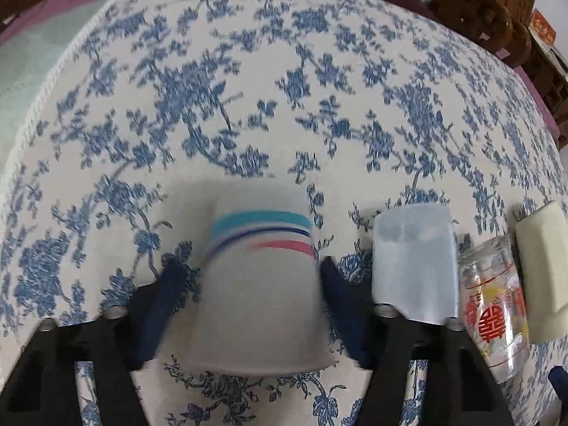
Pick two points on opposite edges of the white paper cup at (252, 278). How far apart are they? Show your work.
Actual size ≈ 4.9 cm
Opposite edges: (202, 278), (319, 278)
Apparent size = 319 - 202 = 117 px
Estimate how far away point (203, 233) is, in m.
0.160
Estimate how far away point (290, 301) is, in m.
0.089
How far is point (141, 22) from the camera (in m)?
0.250
